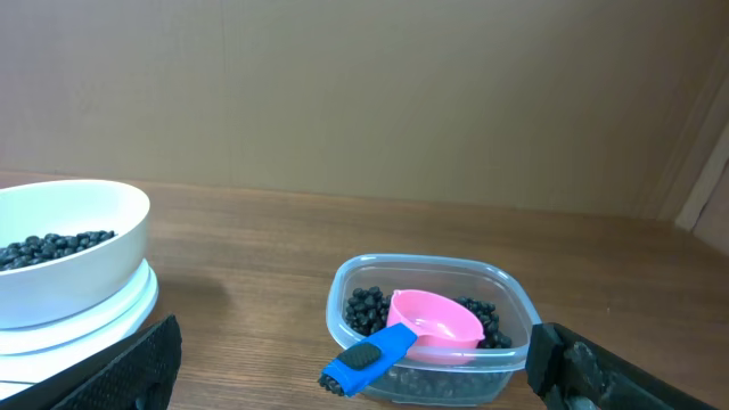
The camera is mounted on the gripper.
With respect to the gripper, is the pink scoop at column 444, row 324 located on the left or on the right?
Right.
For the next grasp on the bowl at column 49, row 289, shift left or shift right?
Left.
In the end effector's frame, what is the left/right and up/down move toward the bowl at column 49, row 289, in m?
0.222 metres left / 0.092 metres down.
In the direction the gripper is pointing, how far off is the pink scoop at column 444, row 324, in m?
0.169 metres.
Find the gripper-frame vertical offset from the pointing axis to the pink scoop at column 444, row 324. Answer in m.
0.149 metres down.
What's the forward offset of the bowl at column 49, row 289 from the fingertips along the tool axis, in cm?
13.7 centimetres.
